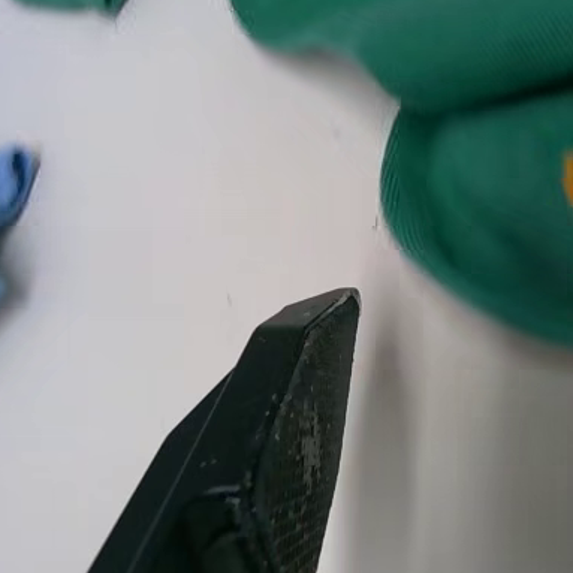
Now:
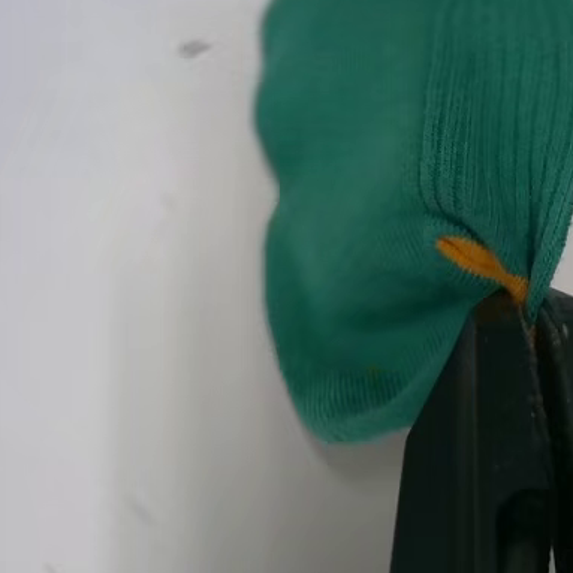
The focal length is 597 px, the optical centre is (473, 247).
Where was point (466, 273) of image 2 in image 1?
moved
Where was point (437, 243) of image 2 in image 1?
moved
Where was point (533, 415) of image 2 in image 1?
on the gripper
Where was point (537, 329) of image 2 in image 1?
on the gripper
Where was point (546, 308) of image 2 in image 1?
on the gripper
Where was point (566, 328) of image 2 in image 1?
on the gripper
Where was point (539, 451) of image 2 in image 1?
on the gripper
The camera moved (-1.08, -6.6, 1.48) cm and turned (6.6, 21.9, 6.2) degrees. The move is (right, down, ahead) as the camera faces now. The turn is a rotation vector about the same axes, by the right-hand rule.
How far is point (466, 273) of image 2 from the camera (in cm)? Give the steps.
In image 1: it moved, so can't triangulate
Estimated depth ≈ 9.7 cm
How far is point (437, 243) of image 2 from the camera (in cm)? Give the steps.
In image 1: it moved, so can't triangulate
Estimated depth ≈ 10.0 cm
